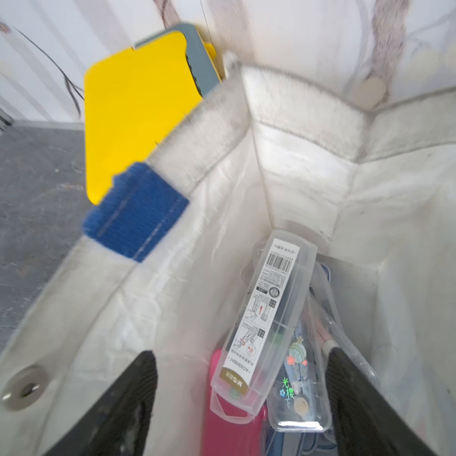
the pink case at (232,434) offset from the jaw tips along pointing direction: 0.045 m
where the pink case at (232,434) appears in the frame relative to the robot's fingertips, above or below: below
